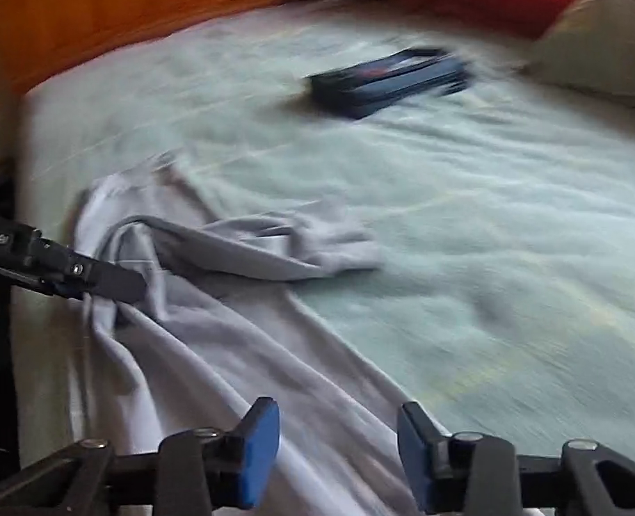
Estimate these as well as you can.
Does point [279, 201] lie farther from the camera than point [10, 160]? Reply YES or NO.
NO.
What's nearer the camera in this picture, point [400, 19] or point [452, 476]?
point [452, 476]
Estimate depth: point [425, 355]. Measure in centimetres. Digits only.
25.9
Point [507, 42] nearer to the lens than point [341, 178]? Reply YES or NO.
NO.
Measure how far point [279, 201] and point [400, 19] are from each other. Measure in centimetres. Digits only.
70.8
